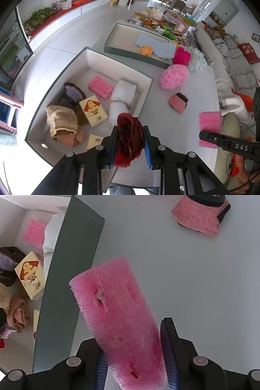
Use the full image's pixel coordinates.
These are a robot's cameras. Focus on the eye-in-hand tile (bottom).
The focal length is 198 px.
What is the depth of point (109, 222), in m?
0.295
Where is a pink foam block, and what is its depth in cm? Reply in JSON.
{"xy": [118, 328], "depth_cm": 9.2}
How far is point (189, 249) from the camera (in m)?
0.261
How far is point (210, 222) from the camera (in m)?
0.228
